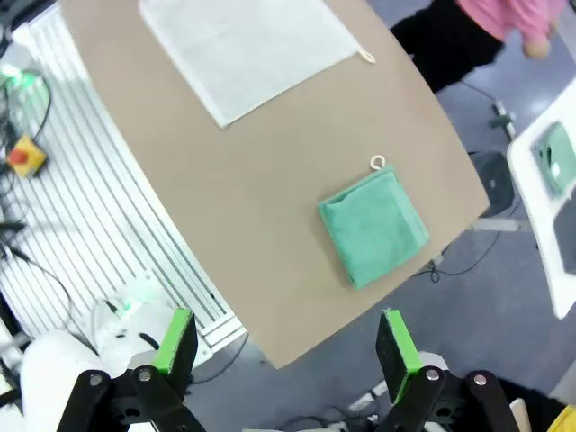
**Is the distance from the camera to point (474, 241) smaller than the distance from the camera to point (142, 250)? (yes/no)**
No.

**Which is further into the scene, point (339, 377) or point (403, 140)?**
It's point (339, 377).

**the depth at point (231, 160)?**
Depth: 56.3cm.

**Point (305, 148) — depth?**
It's roughly 58.6cm from the lens.

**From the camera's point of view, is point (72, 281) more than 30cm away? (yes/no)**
Yes.

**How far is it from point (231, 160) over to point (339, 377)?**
Approximately 139.4cm.

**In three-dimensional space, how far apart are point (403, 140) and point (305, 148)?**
They're about 20.8cm apart.

